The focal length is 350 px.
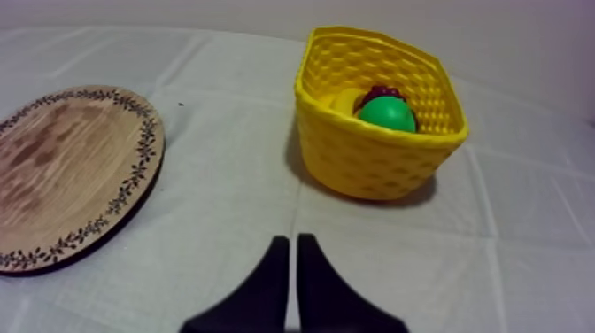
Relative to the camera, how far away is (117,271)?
0.865ft

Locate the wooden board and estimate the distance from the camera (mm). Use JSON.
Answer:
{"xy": [61, 168], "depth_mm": 329}

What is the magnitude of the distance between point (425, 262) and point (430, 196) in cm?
9.3

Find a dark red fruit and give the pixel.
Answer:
(381, 91)

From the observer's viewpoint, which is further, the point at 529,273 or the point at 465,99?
the point at 465,99

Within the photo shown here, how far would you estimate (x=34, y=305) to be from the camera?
8.56 inches

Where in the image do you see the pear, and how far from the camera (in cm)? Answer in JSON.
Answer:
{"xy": [387, 115], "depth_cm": 35.1}

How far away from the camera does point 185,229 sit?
0.309 metres

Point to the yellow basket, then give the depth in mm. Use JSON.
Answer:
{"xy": [354, 159], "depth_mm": 315}

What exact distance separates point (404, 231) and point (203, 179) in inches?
8.56

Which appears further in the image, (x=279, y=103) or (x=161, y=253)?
(x=279, y=103)

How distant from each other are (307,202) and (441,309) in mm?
172

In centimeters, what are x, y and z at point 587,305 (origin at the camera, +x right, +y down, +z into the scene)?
(33.8, 16.7, 28.9)

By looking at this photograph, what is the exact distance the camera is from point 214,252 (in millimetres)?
297

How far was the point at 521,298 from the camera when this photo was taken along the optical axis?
0.970 ft

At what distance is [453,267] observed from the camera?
0.317 metres

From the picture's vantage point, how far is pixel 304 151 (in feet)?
1.176

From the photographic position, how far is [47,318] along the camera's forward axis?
21.4cm

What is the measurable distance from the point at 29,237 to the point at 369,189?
35.5 centimetres

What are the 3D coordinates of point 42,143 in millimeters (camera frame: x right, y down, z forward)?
(-343, -31, 350)

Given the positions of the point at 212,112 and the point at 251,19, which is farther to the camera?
the point at 251,19
